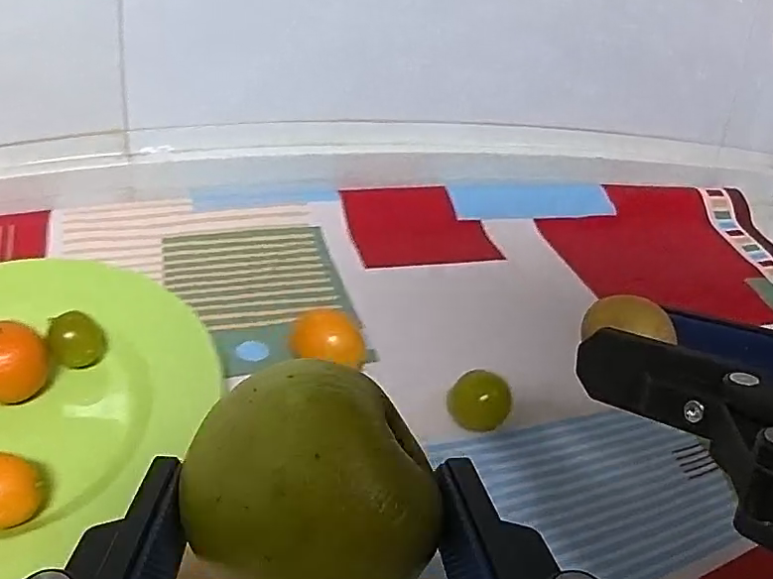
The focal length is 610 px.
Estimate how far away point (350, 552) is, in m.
0.088
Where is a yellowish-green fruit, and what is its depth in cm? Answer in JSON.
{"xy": [309, 494], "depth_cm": 8.9}
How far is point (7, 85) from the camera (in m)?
0.356
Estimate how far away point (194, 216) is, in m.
0.408
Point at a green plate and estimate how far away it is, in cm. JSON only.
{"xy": [99, 422], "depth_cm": 26.6}
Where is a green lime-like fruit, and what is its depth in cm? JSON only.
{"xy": [479, 401], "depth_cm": 27.3}
